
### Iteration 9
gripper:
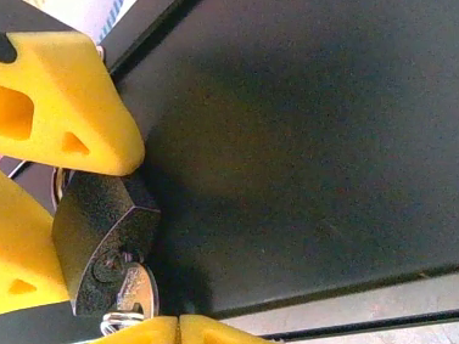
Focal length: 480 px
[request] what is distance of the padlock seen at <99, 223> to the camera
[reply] Approximately 10.1 cm
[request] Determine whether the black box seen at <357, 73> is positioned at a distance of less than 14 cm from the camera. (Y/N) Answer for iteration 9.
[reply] Y

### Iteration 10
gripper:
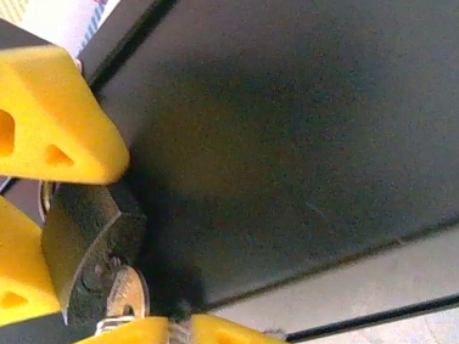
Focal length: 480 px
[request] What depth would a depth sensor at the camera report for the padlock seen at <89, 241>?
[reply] Approximately 9.8 cm
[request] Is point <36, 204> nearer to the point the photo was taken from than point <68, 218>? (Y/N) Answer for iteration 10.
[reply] N

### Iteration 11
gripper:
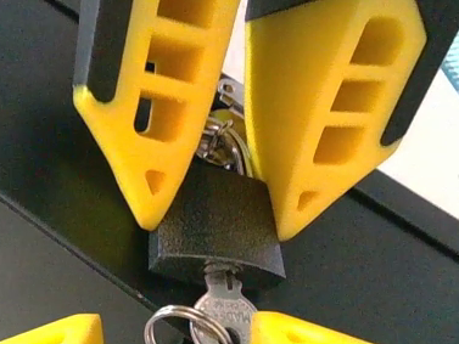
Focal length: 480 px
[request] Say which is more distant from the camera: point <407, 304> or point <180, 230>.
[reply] Point <407, 304>
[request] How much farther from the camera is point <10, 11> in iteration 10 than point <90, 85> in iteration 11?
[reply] 48.2 cm
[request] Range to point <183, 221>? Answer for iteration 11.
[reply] Approximately 10.8 cm

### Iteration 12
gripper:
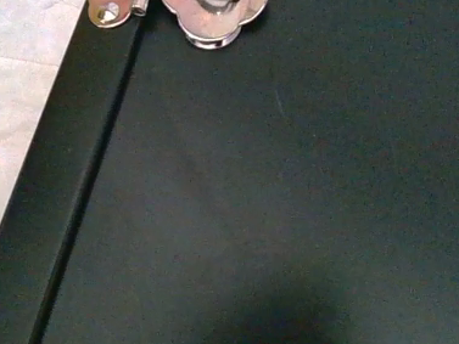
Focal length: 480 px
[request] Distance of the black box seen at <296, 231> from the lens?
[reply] Approximately 8.3 cm
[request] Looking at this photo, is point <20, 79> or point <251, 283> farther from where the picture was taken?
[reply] Point <20, 79>
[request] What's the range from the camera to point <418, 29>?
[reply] Approximately 9.7 cm

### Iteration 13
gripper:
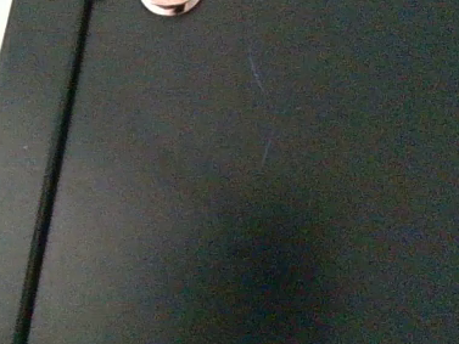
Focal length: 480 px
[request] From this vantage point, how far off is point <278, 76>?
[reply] Approximately 8.5 cm
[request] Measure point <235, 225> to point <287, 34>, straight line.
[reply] Approximately 3.5 cm
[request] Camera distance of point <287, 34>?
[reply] Approximately 8.6 cm

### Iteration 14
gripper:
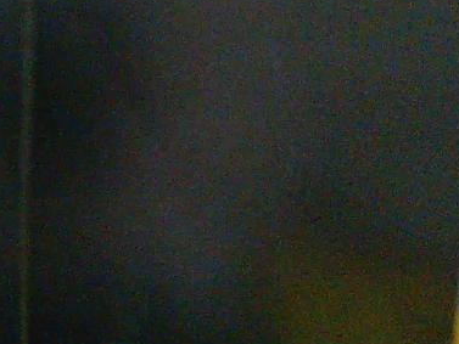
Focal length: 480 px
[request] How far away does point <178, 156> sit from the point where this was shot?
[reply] Approximately 6.8 cm
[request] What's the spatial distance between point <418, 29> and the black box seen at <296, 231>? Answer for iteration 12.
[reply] Approximately 4.7 cm
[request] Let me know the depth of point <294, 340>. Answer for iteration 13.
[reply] Approximately 7.7 cm
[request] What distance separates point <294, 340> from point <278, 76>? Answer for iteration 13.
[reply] Approximately 4.4 cm
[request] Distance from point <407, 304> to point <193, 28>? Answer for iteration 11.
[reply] Approximately 9.5 cm
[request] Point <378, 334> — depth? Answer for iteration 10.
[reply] Approximately 25.3 cm
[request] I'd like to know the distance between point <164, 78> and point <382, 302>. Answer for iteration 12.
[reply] Approximately 5.5 cm
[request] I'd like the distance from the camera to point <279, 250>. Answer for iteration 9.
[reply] Approximately 7.8 cm
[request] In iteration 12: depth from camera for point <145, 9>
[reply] Approximately 9.5 cm
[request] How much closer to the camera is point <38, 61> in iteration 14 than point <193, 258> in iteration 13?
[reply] 2.0 cm
